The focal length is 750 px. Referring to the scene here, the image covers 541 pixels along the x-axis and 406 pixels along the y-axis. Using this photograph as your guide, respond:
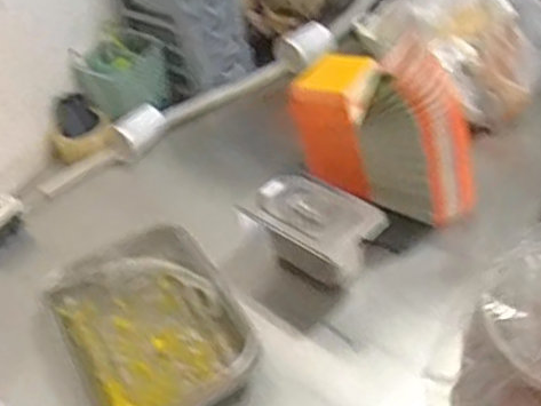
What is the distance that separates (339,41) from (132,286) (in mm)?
640

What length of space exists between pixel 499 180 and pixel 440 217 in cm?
30.1

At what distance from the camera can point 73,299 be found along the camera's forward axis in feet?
3.471

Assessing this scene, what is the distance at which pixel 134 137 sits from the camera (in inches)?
49.84

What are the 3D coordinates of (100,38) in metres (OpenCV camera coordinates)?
(-0.301, -0.291, 1.336)

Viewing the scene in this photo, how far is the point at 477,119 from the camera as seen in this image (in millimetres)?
1188

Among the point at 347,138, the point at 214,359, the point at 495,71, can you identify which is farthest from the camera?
the point at 495,71

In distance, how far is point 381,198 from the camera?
1.105 meters

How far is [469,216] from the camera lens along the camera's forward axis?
3.581ft

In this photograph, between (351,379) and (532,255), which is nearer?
(532,255)

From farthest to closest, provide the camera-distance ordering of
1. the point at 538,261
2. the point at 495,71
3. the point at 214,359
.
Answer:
the point at 495,71 → the point at 214,359 → the point at 538,261

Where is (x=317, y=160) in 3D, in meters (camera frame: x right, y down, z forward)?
(0.071, -0.064, 1.121)

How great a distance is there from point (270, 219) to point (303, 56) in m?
0.472

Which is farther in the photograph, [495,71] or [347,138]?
[495,71]

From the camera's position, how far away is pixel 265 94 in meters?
1.537

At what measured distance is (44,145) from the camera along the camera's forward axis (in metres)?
1.279

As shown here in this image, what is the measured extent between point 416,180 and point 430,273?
15.1cm

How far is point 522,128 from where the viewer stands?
4.242 feet

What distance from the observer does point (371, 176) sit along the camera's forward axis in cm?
109.3

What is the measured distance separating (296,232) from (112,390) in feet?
1.011

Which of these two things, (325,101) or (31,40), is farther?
(31,40)

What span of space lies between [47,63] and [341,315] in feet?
2.085

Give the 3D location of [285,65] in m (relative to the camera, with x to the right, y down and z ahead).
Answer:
(0.028, -0.261, 1.421)
